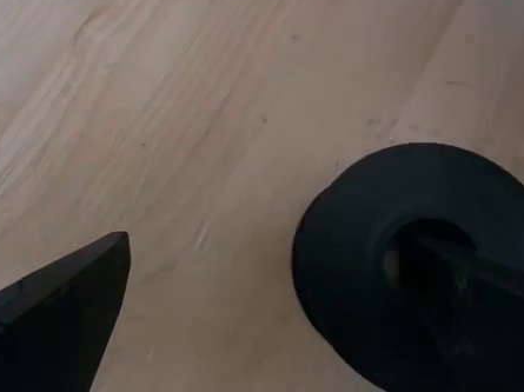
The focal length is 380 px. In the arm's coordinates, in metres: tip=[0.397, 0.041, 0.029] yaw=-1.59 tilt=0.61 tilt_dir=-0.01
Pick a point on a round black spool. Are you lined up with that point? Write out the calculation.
Round black spool: pixel (430, 184)
Going straight down, the gripper lands at: (261, 256)
Error right in the picture ≈ 0.049 m
Error up in the picture ≈ 0.019 m
Picture right, in the arm's axes = (cos(yaw), sin(yaw)) = (cos(-1.59), sin(-1.59)) = (-0.019, -1.000)
Picture up, in the arm's axes = (-sin(yaw), cos(yaw)) = (1.000, -0.019)
Move = error right · picture right + error up · picture up = 0.049 · (-0.019, -1.000) + 0.019 · (1.000, -0.019) = (0.018, -0.049) m
Goal = tip + move = (0.397, 0.041) + (0.018, -0.049) = (0.415, -0.008) m
Length of the move = √(0.018² + (-0.049)²) = 0.052 m
Lined up (within 0.02 m)? 0.052 ≥ 0.02, so no
